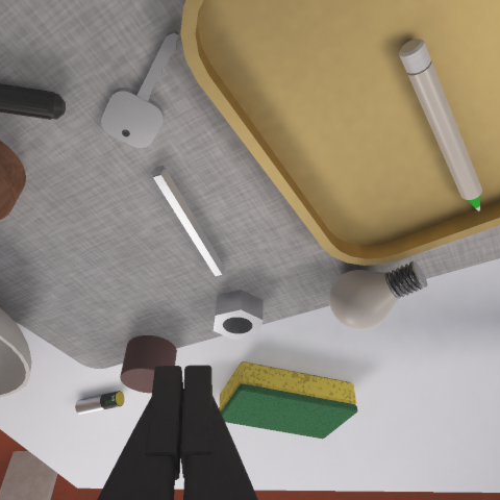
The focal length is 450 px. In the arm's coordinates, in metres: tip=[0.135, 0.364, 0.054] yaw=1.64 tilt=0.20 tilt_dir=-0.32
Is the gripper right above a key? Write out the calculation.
Key: pixel (139, 104)
Spot straight below the gripper: (209, 158)
Offset right in the image ≈ -0.031 m
Offset up in the image ≈ 0.031 m
Image right, in the arm's axes = (cos(yaw), sin(yaw)) = (cos(1.64), sin(1.64)) = (-0.069, 0.998)
Image up, in the arm's axes = (-sin(yaw), cos(yaw)) = (-0.998, -0.069)
Move = offset right × image right + offset up × image up = -0.031 × (-0.069, 0.998) + 0.031 × (-0.998, -0.069) = (-0.029, -0.033) m
New position = tip + move = (0.135, 0.364) + (-0.029, -0.033) = (0.106, 0.331) m
Distance to move = √((-0.029)² + (-0.033)²) = 0.044 m
Lined up (within 0.02 m)? 0.044 ≥ 0.02, so no
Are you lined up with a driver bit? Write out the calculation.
Driver bit: pixel (188, 219)
Spot straight below the gripper: (209, 158)
Offset right in the image ≈ -0.012 m
Offset up in the image ≈ -0.035 m
Image right, in the arm's axes = (cos(yaw), sin(yaw)) = (cos(1.64), sin(1.64)) = (-0.069, 0.998)
Image up, in the arm's axes = (-sin(yaw), cos(yaw)) = (-0.998, -0.069)
Move = offset right × image right + offset up × image up = -0.012 × (-0.069, 0.998) + (-0.035) × (-0.998, -0.069) = (0.036, -0.010) m
New position = tip + move = (0.135, 0.364) + (0.036, -0.010) = (0.171, 0.354) m
Distance to move = √(0.036² + (-0.010)²) = 0.037 m
Lined up (within 0.02 m)? 0.037 ≥ 0.02, so no
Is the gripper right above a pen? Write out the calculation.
Pen: pixel (441, 119)
Spot straight below the gripper: (209, 158)
Offset right in the image ≈ 0.100 m
Offset up in the image ≈ 0.032 m
Image right, in the arm's axes = (cos(yaw), sin(yaw)) = (cos(1.64), sin(1.64)) = (-0.069, 0.998)
Image up, in the arm's axes = (-sin(yaw), cos(yaw)) = (-0.998, -0.069)
Move = offset right × image right + offset up × image up = 0.100 × (-0.069, 0.998) + 0.032 × (-0.998, -0.069) = (-0.039, 0.098) m
New position = tip + move = (0.135, 0.364) + (-0.039, 0.098) = (0.096, 0.462) m
Distance to move = √((-0.039)² + 0.098²) = 0.105 m
Lined up (within 0.02 m)? 0.105 ≥ 0.02, so no
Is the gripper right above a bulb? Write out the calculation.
Bulb: pixel (372, 294)
Spot straight below the gripper: (209, 158)
Offset right in the image ≈ 0.094 m
Offset up in the image ≈ -0.072 m
Image right, in the arm's axes = (cos(yaw), sin(yaw)) = (cos(1.64), sin(1.64)) = (-0.069, 0.998)
Image up, in the arm's axes = (-sin(yaw), cos(yaw)) = (-0.998, -0.069)
Move = offset right × image right + offset up × image up = 0.094 × (-0.069, 0.998) + (-0.072) × (-0.998, -0.069) = (0.065, 0.099) m
New position = tip + move = (0.135, 0.364) + (0.065, 0.099) = (0.200, 0.463) m
Distance to move = √(0.065² + 0.099²) = 0.118 m
Lined up (within 0.02 m)? 0.118 ≥ 0.02, so no
